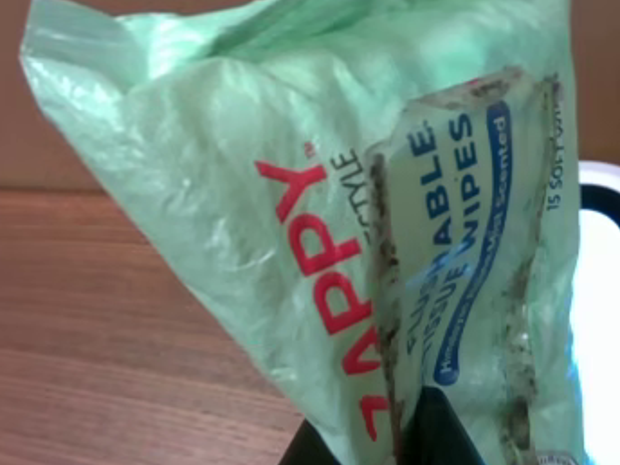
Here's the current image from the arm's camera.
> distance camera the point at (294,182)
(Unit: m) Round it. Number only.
0.07
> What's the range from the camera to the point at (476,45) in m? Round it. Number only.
0.08
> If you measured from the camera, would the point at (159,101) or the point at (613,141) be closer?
point at (159,101)
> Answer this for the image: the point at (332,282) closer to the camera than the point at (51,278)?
yes
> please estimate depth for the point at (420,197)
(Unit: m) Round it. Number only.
0.07
